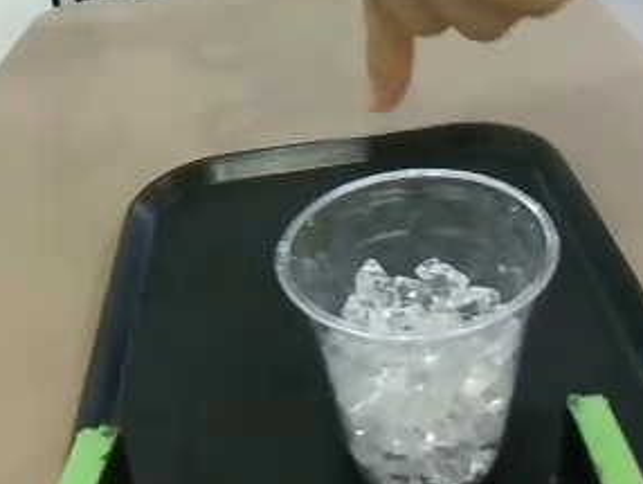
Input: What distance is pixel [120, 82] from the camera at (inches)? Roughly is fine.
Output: Around 26 in.
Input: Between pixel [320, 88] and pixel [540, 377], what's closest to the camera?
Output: Pixel [540, 377].
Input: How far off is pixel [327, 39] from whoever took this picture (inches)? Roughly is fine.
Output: Around 27 in.
